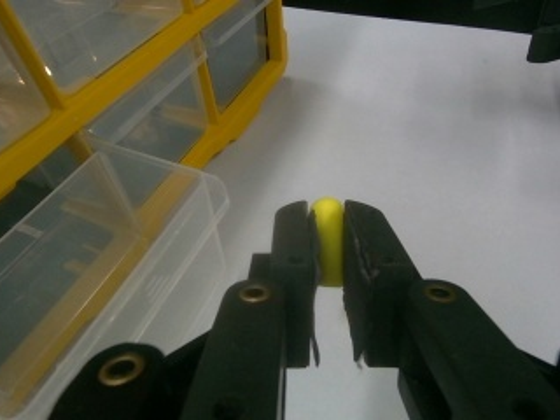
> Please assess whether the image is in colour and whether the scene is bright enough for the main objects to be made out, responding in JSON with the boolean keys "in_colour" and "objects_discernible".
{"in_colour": true, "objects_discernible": true}
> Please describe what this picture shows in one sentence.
A black two-fingered gripper holds a small yellow object with a rounded end above a pale surface, beside a yellow-framed organizer with clear drawers, one of which is pulled open.
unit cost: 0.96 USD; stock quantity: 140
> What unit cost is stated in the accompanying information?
The stated unit cost is 0.96 USD.
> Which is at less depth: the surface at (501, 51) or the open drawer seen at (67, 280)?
The open drawer seen at (67, 280) is nearer.
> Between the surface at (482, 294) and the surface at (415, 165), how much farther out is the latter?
8.1 cm behind.
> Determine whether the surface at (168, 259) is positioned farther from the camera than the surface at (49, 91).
Nope.
